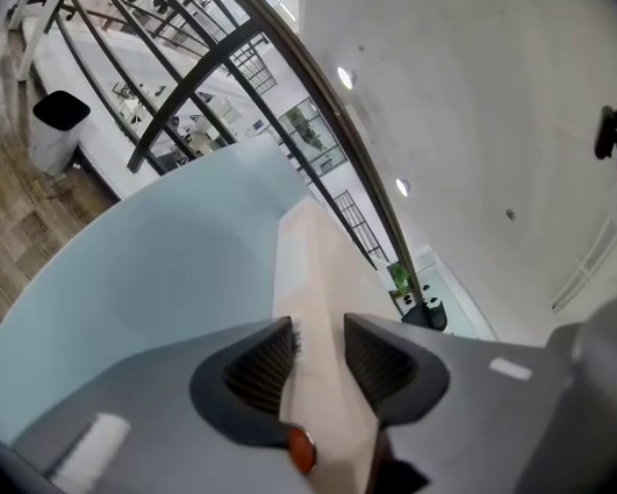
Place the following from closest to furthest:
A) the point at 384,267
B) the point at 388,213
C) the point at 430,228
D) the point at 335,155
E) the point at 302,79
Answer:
the point at 302,79, the point at 384,267, the point at 388,213, the point at 430,228, the point at 335,155

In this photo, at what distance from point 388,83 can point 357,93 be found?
1.568 meters

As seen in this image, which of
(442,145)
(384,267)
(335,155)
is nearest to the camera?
(384,267)

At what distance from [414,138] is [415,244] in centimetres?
297.8

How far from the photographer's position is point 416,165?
423.1cm

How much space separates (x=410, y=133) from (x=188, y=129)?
5.954m

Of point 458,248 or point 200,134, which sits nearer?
point 458,248

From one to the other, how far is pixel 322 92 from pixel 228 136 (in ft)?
1.254

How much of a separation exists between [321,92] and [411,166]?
5.345 meters

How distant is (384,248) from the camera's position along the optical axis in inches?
206.03

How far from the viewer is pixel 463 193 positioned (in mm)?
3239

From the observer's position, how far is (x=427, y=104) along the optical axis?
2.560m

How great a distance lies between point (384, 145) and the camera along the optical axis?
16.331 ft

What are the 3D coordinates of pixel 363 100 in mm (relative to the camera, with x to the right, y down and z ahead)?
(1684, -4532, 4244)

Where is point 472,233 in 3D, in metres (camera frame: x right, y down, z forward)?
(3.969, -0.271, 3.289)

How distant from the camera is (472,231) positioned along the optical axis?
3.296 m

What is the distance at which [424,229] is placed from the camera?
428.5 centimetres

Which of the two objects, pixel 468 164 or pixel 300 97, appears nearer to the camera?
pixel 468 164

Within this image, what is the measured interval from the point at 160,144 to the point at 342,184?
607.7cm

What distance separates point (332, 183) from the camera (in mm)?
6682

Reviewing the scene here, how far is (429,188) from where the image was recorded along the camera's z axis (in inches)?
168.73

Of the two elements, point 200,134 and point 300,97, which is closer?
point 200,134

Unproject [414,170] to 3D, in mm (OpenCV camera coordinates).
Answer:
(3162, -2262, 4442)
